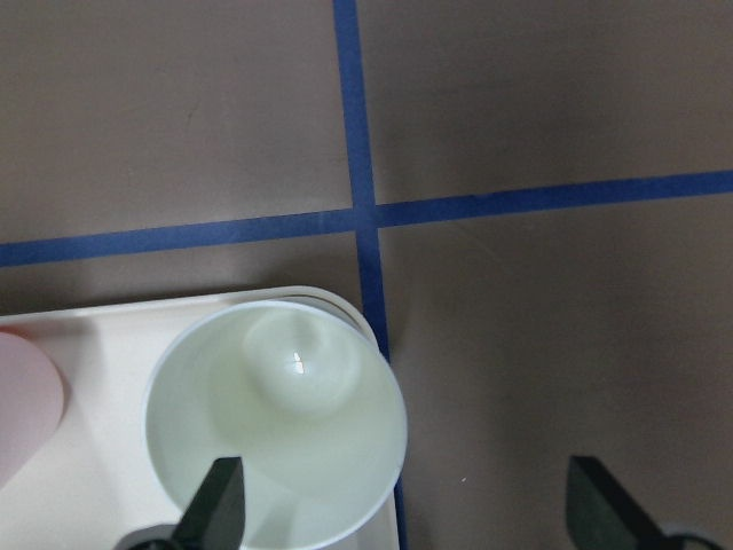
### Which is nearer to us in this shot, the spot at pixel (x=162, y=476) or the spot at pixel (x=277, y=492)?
the spot at pixel (x=162, y=476)

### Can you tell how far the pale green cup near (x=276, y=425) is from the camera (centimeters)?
approx. 23.3 cm

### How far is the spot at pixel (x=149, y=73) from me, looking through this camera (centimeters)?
approx. 22.3 cm

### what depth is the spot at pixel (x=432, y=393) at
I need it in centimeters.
approx. 24.1 cm

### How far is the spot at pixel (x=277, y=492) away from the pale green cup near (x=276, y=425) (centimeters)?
approx. 4.6 cm

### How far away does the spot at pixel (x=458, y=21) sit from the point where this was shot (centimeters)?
approx. 22.5 cm

